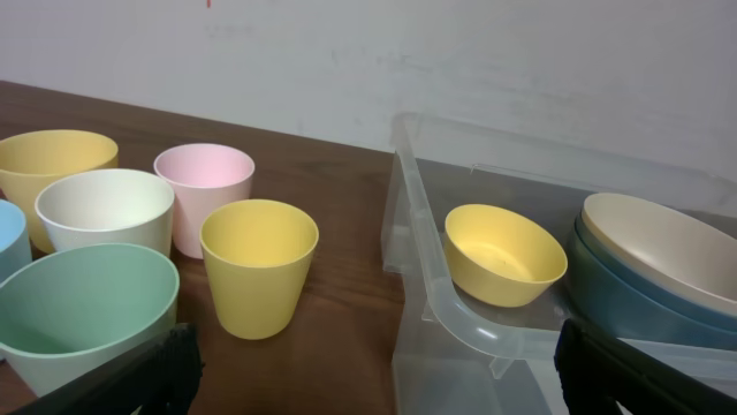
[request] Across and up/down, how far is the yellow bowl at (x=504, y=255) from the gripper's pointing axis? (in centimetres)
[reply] 14.6 to the right, 15.4 down
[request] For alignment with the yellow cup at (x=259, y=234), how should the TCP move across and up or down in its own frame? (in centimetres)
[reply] 8.7 to the left, 7.5 down
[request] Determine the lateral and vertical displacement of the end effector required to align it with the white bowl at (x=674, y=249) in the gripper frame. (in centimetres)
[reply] 32.1 to the right, 13.9 down
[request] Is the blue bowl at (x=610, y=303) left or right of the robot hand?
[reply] right
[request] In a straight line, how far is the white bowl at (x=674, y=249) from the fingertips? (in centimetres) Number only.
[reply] 43.8
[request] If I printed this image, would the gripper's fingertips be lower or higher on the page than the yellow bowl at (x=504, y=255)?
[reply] lower
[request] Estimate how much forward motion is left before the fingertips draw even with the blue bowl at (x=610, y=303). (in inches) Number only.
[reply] 7.2
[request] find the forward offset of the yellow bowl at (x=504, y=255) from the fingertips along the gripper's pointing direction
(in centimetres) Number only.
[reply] 27.5
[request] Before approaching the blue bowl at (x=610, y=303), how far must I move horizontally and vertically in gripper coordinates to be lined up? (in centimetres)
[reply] 20.8 to the right, 14.4 down
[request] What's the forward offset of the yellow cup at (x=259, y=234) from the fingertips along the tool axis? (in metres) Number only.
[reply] 0.182
